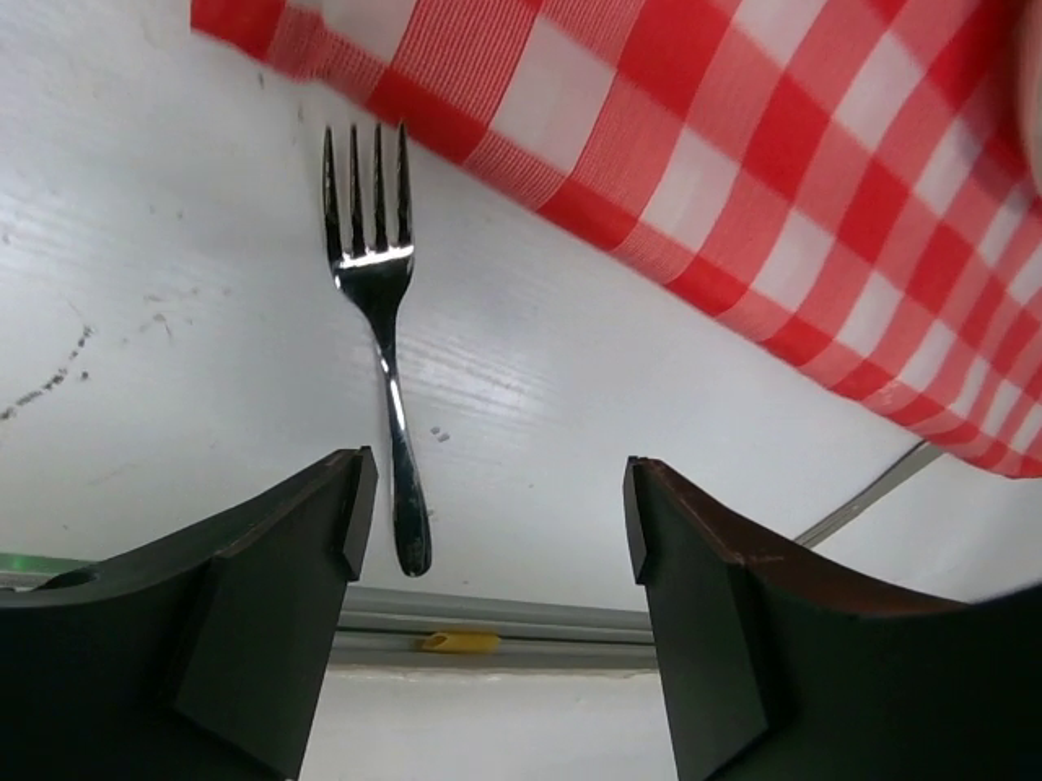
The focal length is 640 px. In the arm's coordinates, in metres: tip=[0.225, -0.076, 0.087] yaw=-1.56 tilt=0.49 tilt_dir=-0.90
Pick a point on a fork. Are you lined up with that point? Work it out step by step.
Fork: pixel (370, 275)
Spot straight below the gripper: (409, 318)
Gap right in the picture ≈ -0.011 m
Gap up in the picture ≈ 0.017 m
Picture right, in the arm's axes = (cos(yaw), sin(yaw)) = (cos(-1.56), sin(-1.56)) = (0.011, -1.000)
Picture up, in the arm's axes = (-sin(yaw), cos(yaw)) = (1.000, 0.011)
Move = gap right × picture right + gap up × picture up = -0.011 × (0.011, -1.000) + 0.017 × (1.000, 0.011) = (0.017, 0.011) m
Target = tip + move = (0.225, -0.076) + (0.017, 0.011) = (0.242, -0.065) m
Length of the move = √(0.017² + 0.011²) = 0.02025 m
Lined up (within 0.02 m)? 0.02025 ≥ 0.02, so no
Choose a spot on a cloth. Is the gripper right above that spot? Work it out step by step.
Cloth: pixel (805, 163)
Spot straight below the gripper: (409, 318)
Gap right in the picture ≈ 0.141 m
Gap up in the picture ≈ 0.040 m
Picture right, in the arm's axes = (cos(yaw), sin(yaw)) = (cos(-1.56), sin(-1.56)) = (0.011, -1.000)
Picture up, in the arm's axes = (-sin(yaw), cos(yaw)) = (1.000, 0.011)
Move = gap right × picture right + gap up × picture up = 0.141 × (0.011, -1.000) + 0.040 × (1.000, 0.011) = (0.042, -0.141) m
Target = tip + move = (0.225, -0.076) + (0.042, -0.141) = (0.267, -0.217) m
Length of the move = √(0.042² + (-0.141)²) = 0.147 m
Lined up (within 0.02 m)? 0.147 ≥ 0.02, so no
